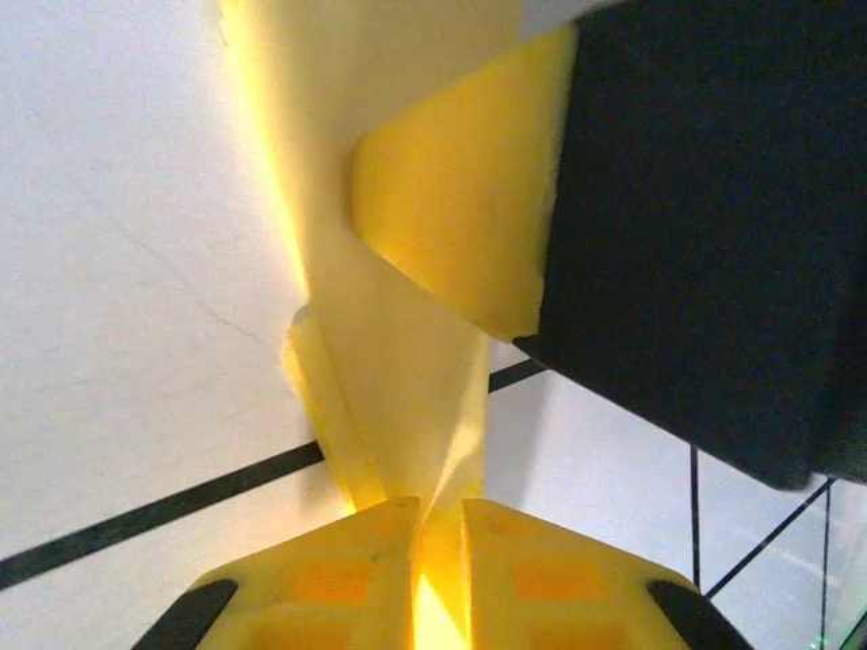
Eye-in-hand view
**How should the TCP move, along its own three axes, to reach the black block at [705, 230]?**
right: 2.6 centimeters, up: 5.7 centimeters, back: 1.7 centimeters

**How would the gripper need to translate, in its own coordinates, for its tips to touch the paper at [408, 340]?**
left: 0.5 centimeters, up: 2.9 centimeters, forward: 1.4 centimeters

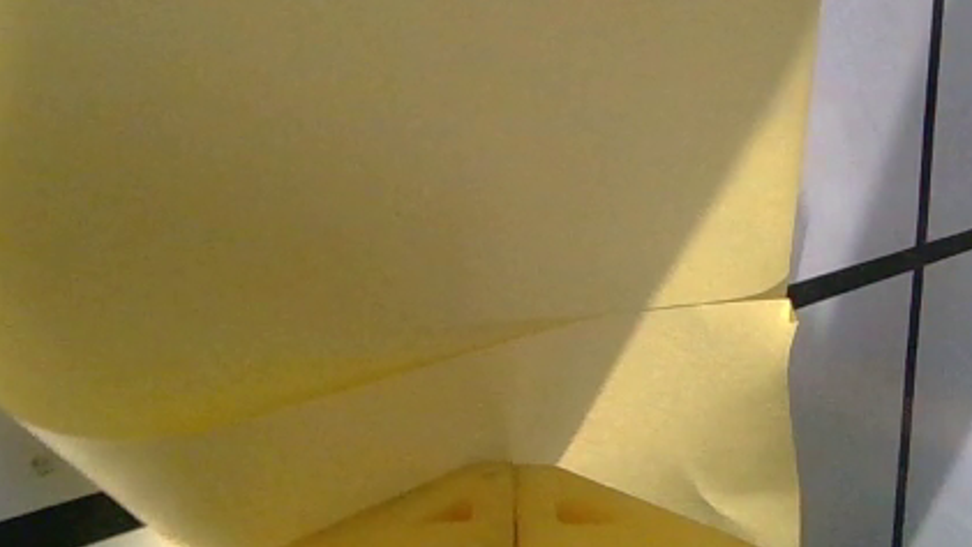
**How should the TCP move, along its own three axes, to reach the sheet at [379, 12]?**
left: 1.1 centimeters, up: 5.0 centimeters, forward: 0.8 centimeters

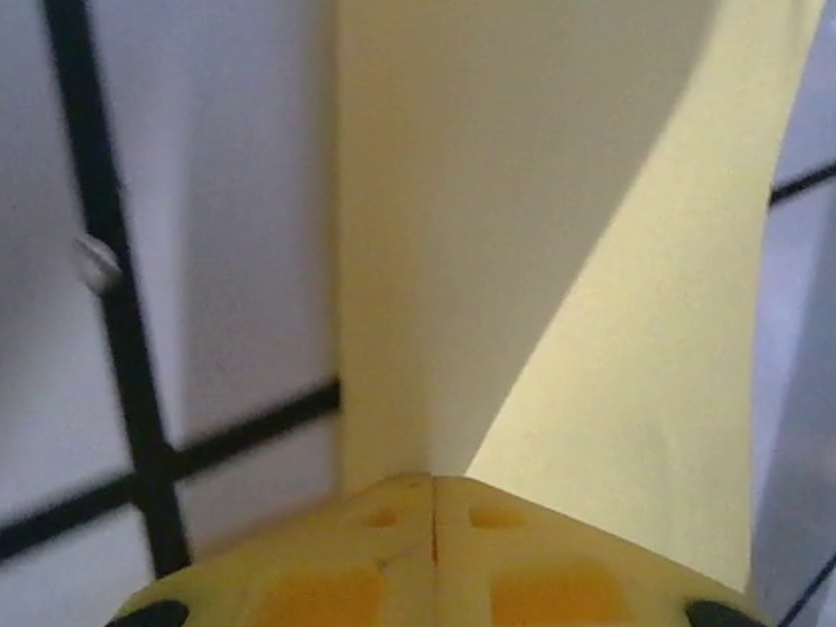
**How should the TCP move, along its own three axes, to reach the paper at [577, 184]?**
right: 2.1 centimeters, up: 2.9 centimeters, forward: 3.2 centimeters

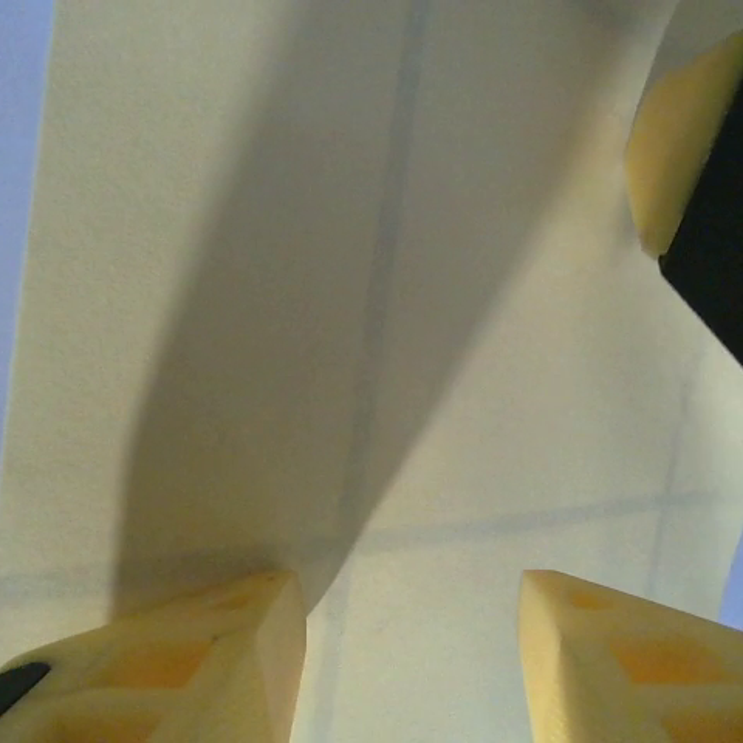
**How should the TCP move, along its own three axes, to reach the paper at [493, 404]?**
right: 1.6 centimeters, up: 1.7 centimeters, forward: 3.1 centimeters

